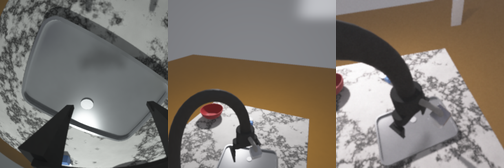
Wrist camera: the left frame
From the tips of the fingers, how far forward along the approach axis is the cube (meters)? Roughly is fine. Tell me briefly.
Roughly 0.05 meters ahead of the tips.
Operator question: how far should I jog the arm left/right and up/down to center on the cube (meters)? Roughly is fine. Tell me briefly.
Shift it 0.11 meters to the left and 0.27 meters down.
